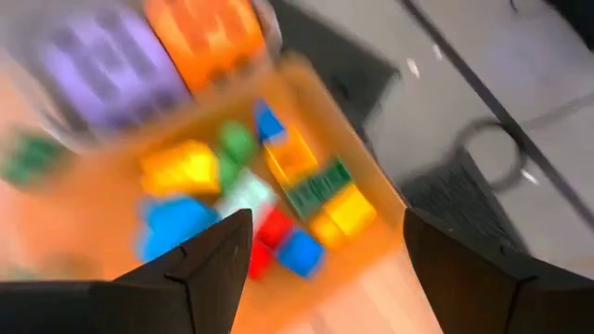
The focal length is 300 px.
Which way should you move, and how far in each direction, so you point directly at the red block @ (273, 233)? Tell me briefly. Move 3.2 cm left and 8.4 cm down.
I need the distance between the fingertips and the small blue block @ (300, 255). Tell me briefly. About 13.5 cm from the small blue block @ (300, 255).
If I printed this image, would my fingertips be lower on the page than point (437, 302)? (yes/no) No.
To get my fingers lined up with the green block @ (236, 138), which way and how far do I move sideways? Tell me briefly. About 6.6 cm left, I think.
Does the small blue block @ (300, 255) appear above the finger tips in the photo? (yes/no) No.
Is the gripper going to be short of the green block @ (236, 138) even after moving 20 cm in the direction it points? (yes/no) No
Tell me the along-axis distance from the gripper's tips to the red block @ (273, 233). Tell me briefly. 12.3 cm from the fingertips.
